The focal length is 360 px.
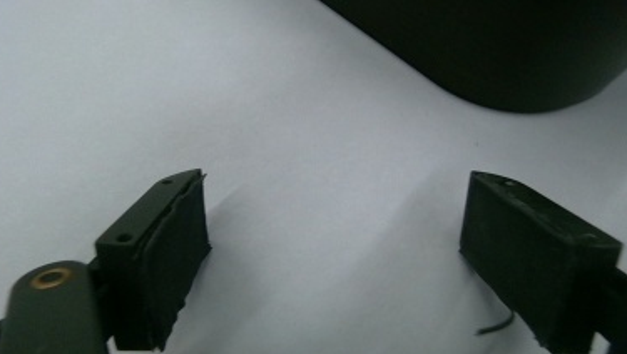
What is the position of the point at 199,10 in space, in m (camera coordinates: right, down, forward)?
(-0.053, -0.078, 0.165)

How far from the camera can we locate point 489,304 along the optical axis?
11.2 cm

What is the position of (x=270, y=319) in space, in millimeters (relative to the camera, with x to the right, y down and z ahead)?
(-13, 42, 107)

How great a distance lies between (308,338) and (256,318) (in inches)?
0.64

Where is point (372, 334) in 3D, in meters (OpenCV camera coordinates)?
(0.017, 0.046, 0.107)

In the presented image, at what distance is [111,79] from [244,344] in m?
0.117

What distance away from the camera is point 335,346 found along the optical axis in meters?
0.105

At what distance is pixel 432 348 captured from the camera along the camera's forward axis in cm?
10.6

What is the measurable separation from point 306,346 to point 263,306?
0.017 m

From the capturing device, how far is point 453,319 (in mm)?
110

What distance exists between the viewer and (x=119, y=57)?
0.150 metres

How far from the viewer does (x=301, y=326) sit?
0.107 metres

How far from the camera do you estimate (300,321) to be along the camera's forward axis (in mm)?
107

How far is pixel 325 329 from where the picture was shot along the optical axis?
10.7 centimetres

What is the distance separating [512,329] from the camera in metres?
0.104

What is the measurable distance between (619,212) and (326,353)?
0.112 metres
